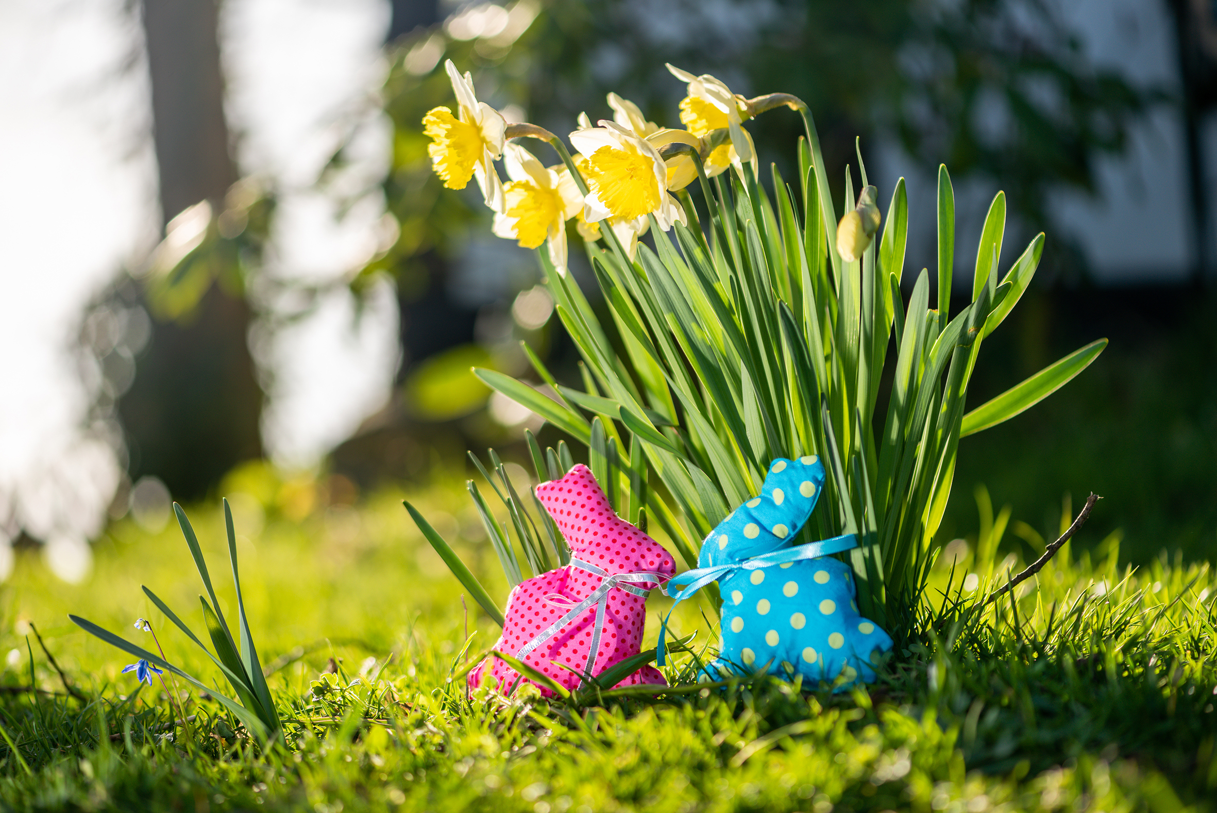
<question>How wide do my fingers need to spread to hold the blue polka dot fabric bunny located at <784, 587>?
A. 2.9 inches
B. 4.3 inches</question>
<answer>B</answer>
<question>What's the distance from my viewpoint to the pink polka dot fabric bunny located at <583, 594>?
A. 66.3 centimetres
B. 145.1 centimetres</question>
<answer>A</answer>
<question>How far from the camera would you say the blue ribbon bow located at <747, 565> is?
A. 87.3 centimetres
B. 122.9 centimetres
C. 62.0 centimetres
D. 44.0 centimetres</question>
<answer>C</answer>
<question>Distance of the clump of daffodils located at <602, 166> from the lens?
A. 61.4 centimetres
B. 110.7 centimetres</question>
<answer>A</answer>
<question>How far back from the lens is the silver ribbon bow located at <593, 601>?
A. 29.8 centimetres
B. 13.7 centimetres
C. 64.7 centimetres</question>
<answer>C</answer>
